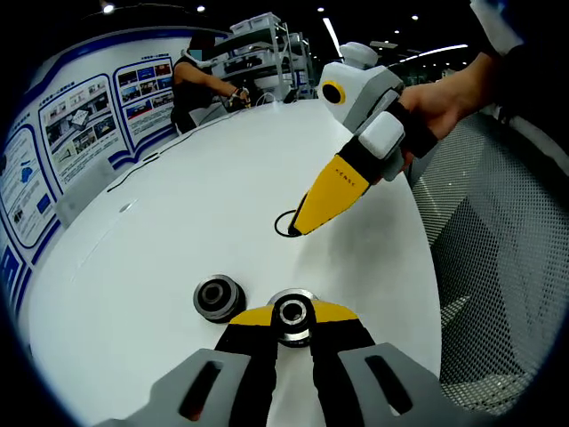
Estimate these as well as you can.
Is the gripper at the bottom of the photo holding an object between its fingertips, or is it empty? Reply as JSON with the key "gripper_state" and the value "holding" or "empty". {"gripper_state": "holding"}
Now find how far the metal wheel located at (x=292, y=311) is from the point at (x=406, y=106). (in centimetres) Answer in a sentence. The actual distance between the point at (x=406, y=106) and the metal wheel located at (x=292, y=311) is close to 18.8 cm.
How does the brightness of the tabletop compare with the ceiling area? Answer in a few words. Bright tabletop, dark ceiling
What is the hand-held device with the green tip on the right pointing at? The device's tip is yellow and black, not green, and it points at a thin dark ring on the table.
